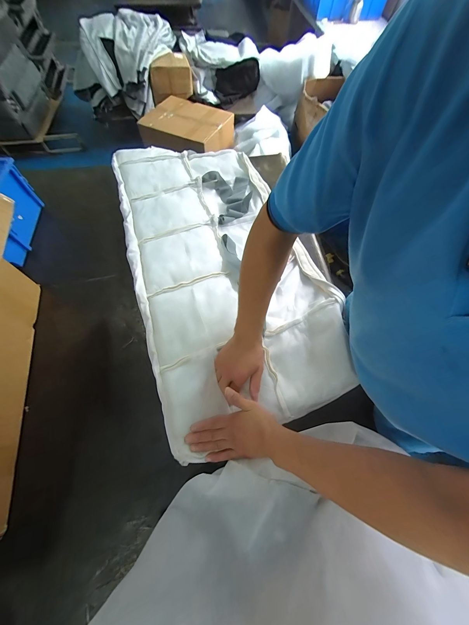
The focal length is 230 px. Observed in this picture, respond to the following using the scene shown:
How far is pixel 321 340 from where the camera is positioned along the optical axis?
52.9 cm

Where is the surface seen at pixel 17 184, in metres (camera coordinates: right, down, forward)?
(-0.612, -0.359, 0.650)

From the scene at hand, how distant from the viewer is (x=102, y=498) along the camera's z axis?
0.424 m

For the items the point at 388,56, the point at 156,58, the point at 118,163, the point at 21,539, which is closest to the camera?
the point at 388,56

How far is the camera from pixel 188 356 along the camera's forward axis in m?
0.493

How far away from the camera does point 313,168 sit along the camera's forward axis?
0.845ft

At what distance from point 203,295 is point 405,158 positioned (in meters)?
0.427

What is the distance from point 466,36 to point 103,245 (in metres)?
0.749

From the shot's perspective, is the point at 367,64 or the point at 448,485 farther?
the point at 448,485

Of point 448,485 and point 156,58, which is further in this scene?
point 156,58

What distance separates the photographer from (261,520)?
395 mm

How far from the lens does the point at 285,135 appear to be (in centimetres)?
166.4

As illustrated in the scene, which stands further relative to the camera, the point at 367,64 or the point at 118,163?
the point at 118,163

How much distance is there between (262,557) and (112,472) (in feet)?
0.984

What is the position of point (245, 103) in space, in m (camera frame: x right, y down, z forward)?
(0.093, -1.756, 1.937)

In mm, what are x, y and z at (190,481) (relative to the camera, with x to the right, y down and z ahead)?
(-79, 305, 418)

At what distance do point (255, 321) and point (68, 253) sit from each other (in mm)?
603

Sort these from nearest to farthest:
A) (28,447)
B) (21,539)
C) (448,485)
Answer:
(448,485) < (21,539) < (28,447)

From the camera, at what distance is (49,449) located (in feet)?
1.478

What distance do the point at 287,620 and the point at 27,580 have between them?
39.5 centimetres

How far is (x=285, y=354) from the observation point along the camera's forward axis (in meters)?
0.525

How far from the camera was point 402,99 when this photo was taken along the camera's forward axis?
0.579ft

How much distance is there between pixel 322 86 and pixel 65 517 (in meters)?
2.844
